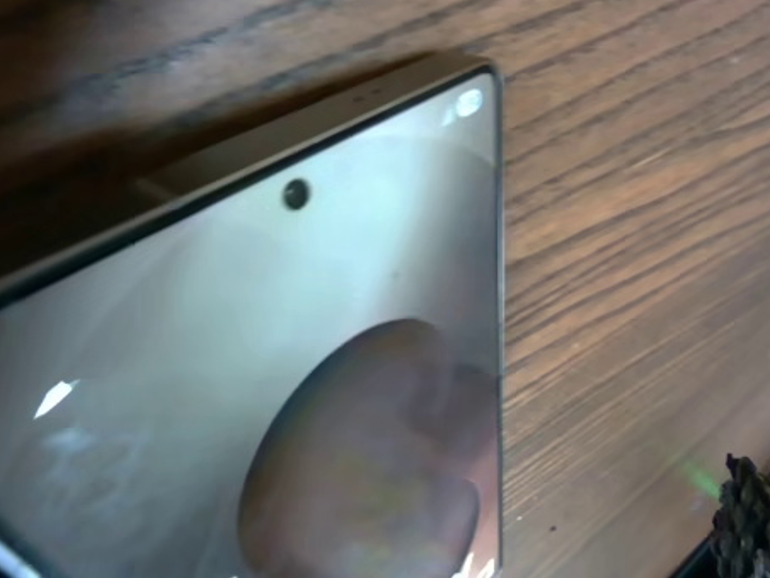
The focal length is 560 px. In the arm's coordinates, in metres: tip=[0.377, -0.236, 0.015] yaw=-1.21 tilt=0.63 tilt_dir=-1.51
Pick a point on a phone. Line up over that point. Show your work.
Phone: at (210, 399)
Where the gripper would land: (411, 436)
Offset right in the image: about -0.030 m
Offset up in the image: about 0.032 m
Image right, in the arm's axes = (cos(yaw), sin(yaw)) = (cos(-1.21), sin(-1.21)) = (0.353, -0.936)
Image up, in the arm's axes = (-sin(yaw), cos(yaw)) = (0.936, 0.353)
Move = offset right * image right + offset up * image up = -0.030 * (0.353, -0.936) + 0.032 * (0.936, 0.353) = (0.019, 0.039) m
New position = tip + move = (0.377, -0.236) + (0.019, 0.039) = (0.396, -0.197) m
Distance to move = sqrt(0.019^2 + 0.039^2) = 0.043 m
Lined up before the move (within 0.02 m)? 0.043 >= 0.02, so no
